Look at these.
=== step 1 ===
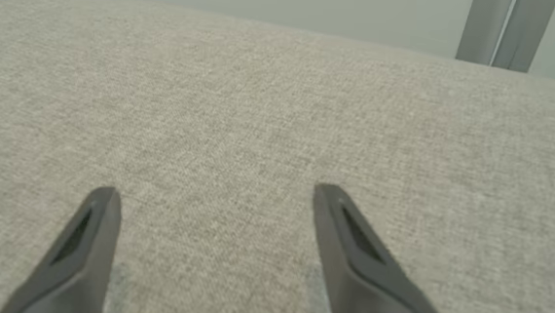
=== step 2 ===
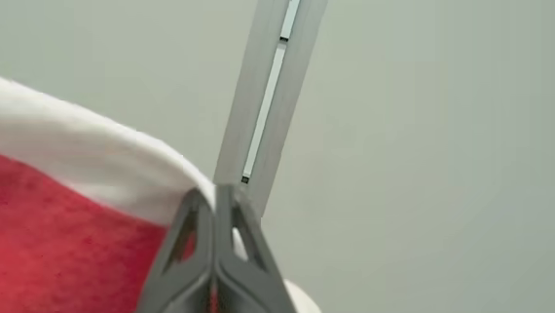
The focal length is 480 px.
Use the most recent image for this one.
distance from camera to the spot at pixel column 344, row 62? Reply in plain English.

Looks like 484 millimeters.

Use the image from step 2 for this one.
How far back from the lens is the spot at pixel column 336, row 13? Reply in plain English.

About 477 millimeters.

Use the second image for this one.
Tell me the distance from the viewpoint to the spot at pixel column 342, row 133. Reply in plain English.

The depth is 495 millimeters.

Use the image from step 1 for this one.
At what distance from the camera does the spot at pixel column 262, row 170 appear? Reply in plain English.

Approximately 148 millimeters.

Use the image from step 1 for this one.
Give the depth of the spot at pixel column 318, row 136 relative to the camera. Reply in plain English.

The spot at pixel column 318, row 136 sits about 167 millimeters away.

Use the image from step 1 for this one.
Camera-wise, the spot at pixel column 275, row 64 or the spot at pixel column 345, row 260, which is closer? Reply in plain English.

The spot at pixel column 345, row 260 is closest.

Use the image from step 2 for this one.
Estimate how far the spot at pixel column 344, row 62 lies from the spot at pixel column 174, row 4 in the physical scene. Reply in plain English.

About 185 millimeters, straight-line.

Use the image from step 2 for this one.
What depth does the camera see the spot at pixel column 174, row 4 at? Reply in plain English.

It's roughly 498 millimeters from the lens.

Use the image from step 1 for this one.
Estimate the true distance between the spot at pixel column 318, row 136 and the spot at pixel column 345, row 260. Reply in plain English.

Approximately 84 millimeters.

